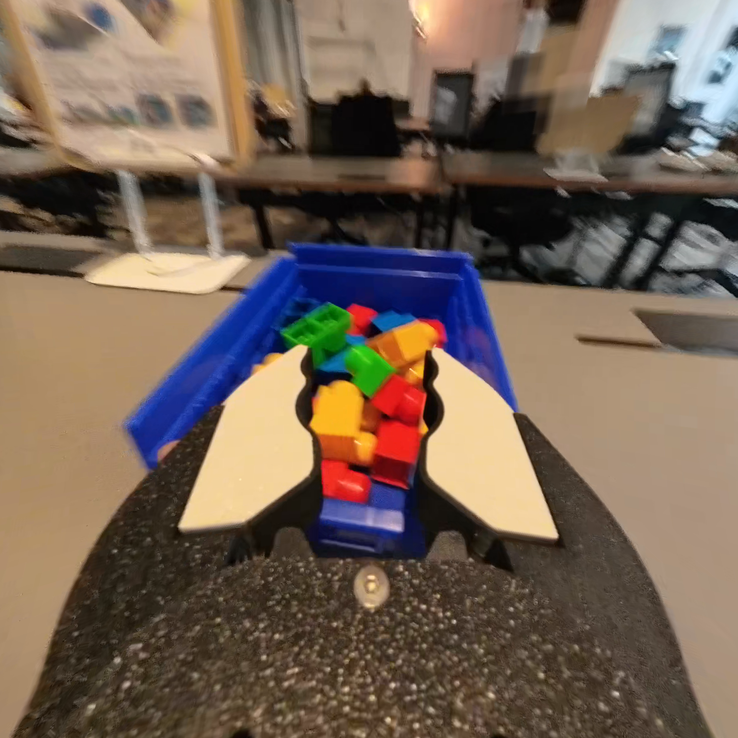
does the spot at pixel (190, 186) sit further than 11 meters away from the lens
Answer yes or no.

No.

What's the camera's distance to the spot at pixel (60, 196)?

2.21 meters.

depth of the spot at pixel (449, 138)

1.93 meters.

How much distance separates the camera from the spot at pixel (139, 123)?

0.46 meters.

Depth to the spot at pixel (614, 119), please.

1.30 meters.

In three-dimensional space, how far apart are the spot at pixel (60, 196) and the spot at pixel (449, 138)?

2.72 meters.

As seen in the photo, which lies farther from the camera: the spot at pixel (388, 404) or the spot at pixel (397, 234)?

The spot at pixel (397, 234).

